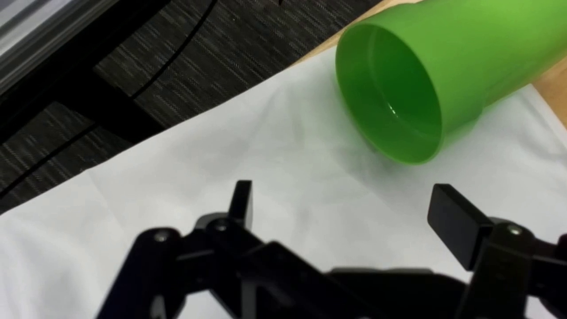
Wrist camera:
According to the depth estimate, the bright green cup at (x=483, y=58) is 16.1 centimeters from the camera.
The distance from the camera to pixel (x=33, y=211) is 21.6 centimeters.
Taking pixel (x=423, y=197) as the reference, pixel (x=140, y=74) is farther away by 109.2 centimeters.
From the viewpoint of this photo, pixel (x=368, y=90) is 23.6 centimeters away.
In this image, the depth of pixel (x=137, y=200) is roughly 22.0 centimeters.
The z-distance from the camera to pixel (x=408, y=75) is 22.3 centimeters.
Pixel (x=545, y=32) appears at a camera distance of 17.8 centimeters.
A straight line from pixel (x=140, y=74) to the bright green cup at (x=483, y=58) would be 137.4 centimeters long.
